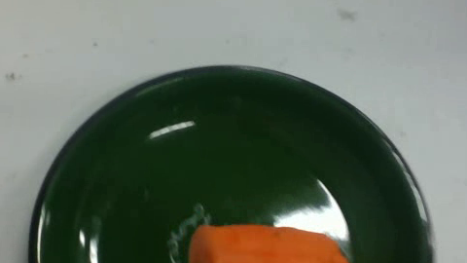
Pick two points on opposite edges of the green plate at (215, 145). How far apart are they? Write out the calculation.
True span ~ 21.5 cm
Edges: (32, 220), (413, 178)
Span in the image = sqrt((413 - 32)**2 + (220 - 178)**2) = 383 px
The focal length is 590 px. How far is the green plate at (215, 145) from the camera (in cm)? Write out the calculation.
Distance from the camera = focal length * true span / span in the image = 590 * 21.5 / 383 = 33.1 cm
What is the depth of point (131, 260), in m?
0.334
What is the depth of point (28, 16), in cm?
40.0
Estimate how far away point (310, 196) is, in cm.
34.8
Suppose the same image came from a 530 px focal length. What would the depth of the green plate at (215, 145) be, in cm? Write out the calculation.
Distance from the camera = focal length * true span / span in the image = 530 * 21.5 / 383 = 29.8 cm
